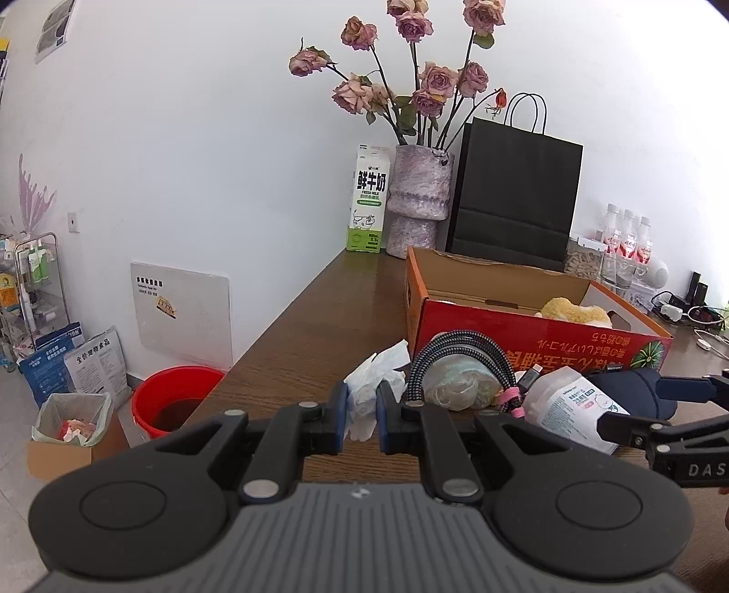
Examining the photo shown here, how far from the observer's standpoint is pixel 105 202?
36.29 inches

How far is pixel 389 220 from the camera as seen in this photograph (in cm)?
72.9

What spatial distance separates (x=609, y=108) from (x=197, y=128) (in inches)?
43.83

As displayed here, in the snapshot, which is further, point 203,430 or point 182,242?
point 182,242

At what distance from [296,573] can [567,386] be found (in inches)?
10.16

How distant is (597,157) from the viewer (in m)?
0.64

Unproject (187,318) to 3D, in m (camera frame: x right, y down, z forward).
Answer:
(-0.569, 0.041, 1.008)

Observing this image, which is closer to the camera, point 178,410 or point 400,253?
point 400,253

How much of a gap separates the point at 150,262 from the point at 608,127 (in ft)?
4.61

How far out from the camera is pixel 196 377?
983mm

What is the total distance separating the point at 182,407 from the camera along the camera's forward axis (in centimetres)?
97.2

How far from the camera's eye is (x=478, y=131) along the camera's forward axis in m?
0.60

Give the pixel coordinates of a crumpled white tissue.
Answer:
(372, 388)

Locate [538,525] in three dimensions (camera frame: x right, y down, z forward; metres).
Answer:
(0.030, 0.038, 0.044)

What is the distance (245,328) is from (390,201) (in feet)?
1.91

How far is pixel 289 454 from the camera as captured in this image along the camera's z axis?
7.1 centimetres

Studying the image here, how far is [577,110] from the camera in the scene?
0.61m

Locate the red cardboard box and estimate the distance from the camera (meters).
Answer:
[524, 335], 0.289 meters

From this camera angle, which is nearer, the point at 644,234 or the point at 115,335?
the point at 644,234
